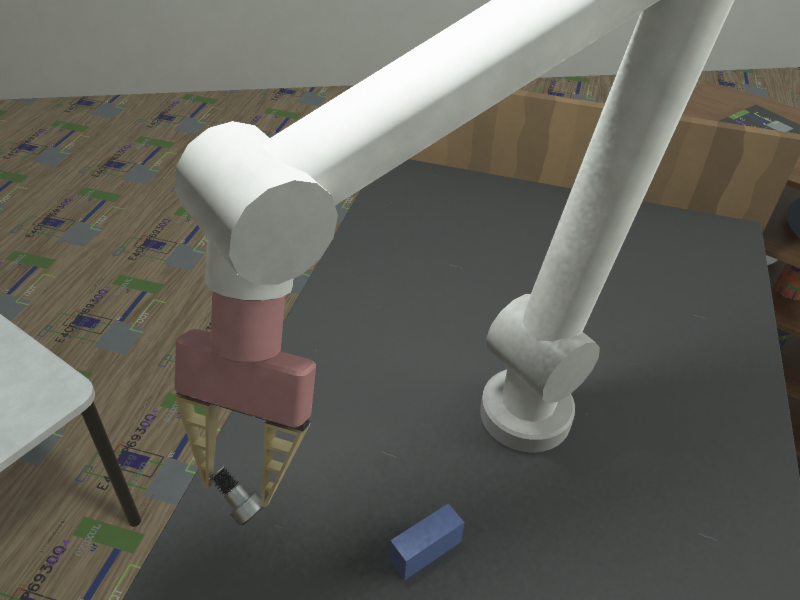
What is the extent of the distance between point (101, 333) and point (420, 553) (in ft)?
5.21

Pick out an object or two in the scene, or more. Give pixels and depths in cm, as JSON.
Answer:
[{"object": "block", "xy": [426, 541], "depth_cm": 77.8}]

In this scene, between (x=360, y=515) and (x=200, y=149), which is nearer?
(x=200, y=149)

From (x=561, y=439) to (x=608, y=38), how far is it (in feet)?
9.42

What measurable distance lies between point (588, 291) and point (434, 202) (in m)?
0.58

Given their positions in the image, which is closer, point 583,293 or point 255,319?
point 255,319

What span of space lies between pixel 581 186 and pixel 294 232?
13.14 inches

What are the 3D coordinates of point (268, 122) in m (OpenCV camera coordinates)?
(-0.552, -0.746, 3.001)

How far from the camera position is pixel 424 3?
307.3 centimetres

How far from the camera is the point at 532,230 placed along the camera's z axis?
127.0 cm

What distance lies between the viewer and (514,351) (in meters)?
0.85

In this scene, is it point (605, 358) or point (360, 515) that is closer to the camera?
point (360, 515)

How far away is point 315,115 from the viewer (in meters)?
0.55

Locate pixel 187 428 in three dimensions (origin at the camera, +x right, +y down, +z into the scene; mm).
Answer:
(-194, 118, 653)

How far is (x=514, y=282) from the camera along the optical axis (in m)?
1.17

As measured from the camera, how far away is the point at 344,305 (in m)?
1.11

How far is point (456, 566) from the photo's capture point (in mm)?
804

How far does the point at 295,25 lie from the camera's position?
305.1 centimetres
